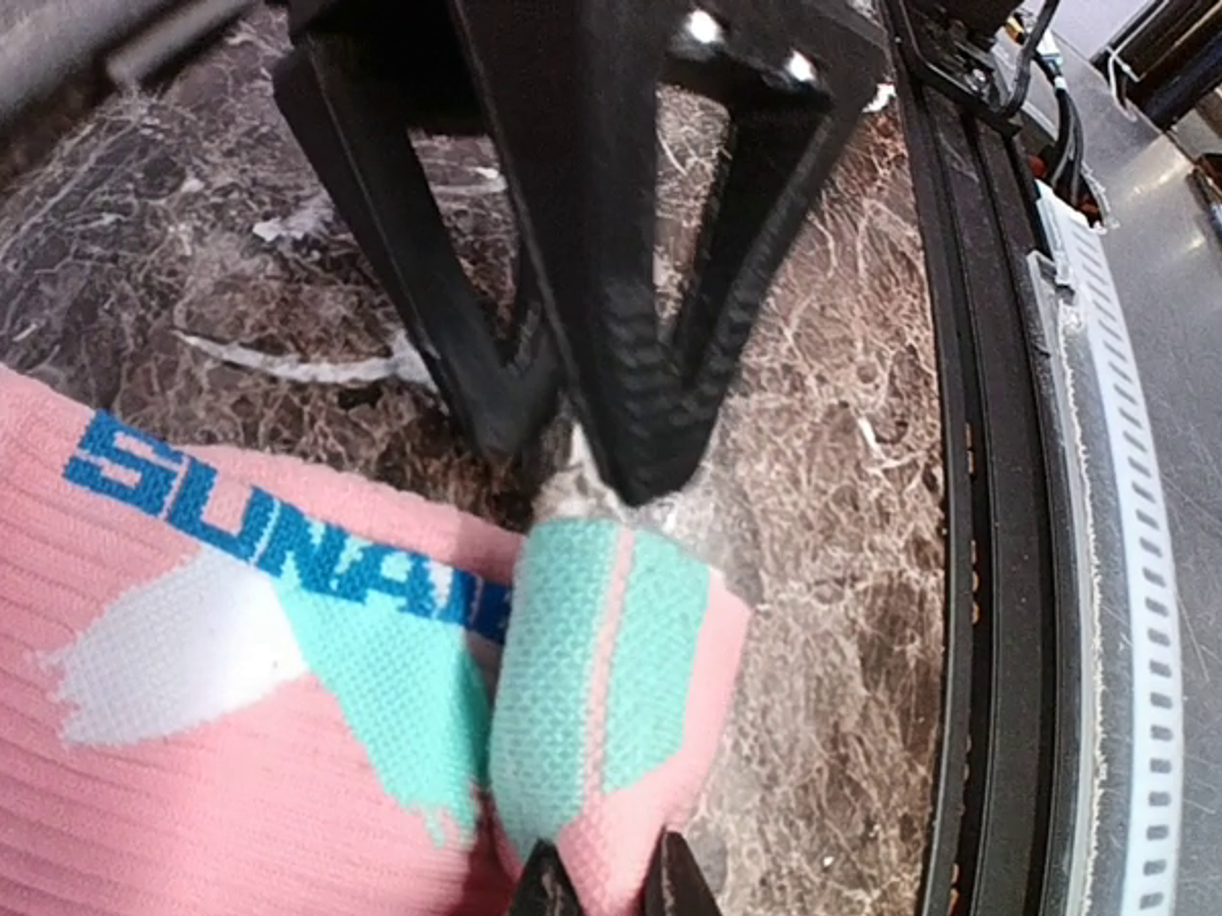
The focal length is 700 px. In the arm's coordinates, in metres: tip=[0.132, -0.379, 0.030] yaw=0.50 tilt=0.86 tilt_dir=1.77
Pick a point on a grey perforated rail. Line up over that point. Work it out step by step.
Grey perforated rail: at (1131, 613)
Where the gripper would land: (610, 858)
Gap right in the picture ≈ 0.186 m
Gap up in the picture ≈ 0.043 m
Picture right, in the arm's axes = (cos(yaw), sin(yaw)) = (cos(0.50), sin(0.50)) = (0.878, 0.479)
Picture up, in the arm's axes = (-sin(yaw), cos(yaw)) = (-0.479, 0.878)
Move = gap right × picture right + gap up × picture up = 0.186 × (0.878, 0.479) + 0.043 × (-0.479, 0.878) = (0.143, 0.127) m
Goal = tip + move = (0.132, -0.379) + (0.143, 0.127) = (0.275, -0.252) m
Length of the move = √(0.143² + 0.127²) = 0.191 m
Lined up to begin with (within 0.02 m)? 0.191 ≥ 0.02, so no
